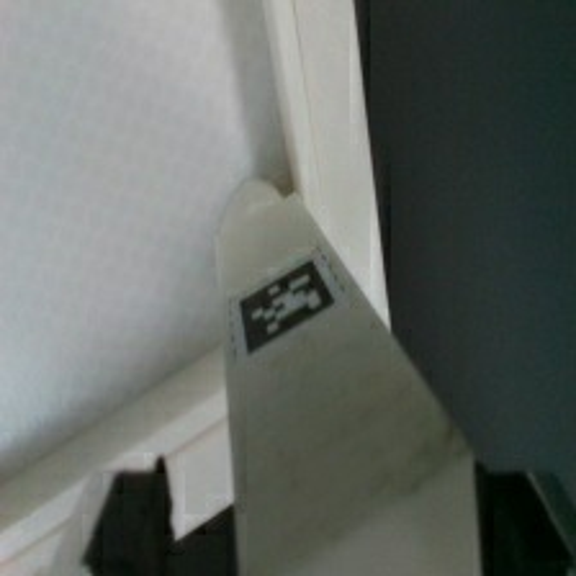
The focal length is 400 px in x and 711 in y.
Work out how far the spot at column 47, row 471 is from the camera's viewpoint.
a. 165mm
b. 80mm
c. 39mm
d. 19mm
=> a. 165mm
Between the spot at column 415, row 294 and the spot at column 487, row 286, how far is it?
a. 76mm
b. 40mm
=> b. 40mm
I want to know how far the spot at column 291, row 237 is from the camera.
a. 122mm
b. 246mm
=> a. 122mm
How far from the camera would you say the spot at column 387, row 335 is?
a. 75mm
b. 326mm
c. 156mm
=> a. 75mm
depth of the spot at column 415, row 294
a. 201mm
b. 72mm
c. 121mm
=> a. 201mm
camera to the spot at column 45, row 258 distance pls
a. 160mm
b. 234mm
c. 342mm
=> a. 160mm
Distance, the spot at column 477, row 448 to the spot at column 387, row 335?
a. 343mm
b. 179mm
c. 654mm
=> b. 179mm
